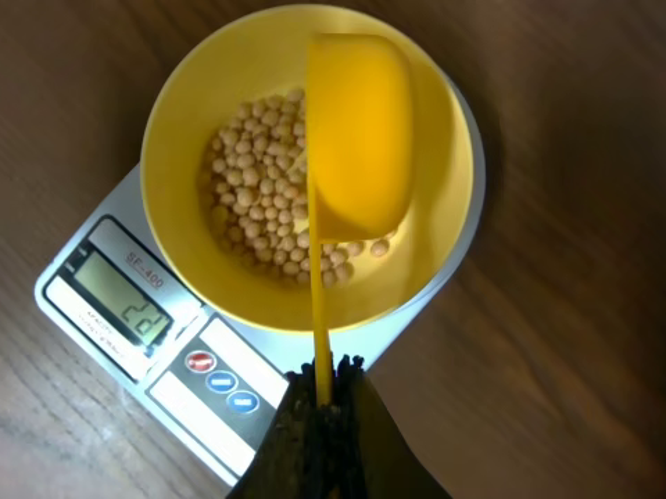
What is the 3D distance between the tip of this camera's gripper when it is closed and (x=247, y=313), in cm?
7.1

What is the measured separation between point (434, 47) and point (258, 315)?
0.596 ft

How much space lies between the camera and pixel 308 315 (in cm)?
17.0

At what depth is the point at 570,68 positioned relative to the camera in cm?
25.3

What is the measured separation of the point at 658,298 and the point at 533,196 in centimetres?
8.8

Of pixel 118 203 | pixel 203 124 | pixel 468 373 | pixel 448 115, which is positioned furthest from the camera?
pixel 468 373

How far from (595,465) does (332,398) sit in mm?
232

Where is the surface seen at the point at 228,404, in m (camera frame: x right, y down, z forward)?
(-0.052, 0.076, 0.219)

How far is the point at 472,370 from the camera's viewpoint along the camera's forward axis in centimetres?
24.4

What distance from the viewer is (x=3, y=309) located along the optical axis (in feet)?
0.763

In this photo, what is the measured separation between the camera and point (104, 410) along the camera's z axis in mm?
234

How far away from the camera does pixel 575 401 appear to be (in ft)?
0.807

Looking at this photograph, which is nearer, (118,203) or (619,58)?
(118,203)

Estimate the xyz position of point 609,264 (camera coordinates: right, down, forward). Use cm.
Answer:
(15.1, 0.8, 25.0)

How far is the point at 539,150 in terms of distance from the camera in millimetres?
250

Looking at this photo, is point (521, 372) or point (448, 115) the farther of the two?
point (521, 372)

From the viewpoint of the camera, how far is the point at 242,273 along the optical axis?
0.613ft

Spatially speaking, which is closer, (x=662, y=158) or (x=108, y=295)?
(x=108, y=295)

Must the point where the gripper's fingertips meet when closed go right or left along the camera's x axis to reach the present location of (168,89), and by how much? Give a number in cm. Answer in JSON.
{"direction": "left", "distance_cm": 5.5}

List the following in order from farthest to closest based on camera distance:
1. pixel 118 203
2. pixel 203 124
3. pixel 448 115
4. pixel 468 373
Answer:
pixel 468 373 → pixel 118 203 → pixel 203 124 → pixel 448 115

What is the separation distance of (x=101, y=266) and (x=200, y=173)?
76 millimetres

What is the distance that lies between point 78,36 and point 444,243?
228mm

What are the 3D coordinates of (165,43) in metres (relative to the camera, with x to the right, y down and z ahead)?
(-0.092, -0.113, 0.243)

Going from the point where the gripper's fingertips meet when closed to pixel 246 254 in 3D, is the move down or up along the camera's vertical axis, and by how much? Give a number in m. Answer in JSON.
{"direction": "up", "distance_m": 0.032}

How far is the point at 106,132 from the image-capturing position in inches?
9.42

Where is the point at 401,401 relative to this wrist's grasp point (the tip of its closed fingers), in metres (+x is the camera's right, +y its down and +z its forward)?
(0.040, 0.046, 0.146)

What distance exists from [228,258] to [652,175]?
234mm
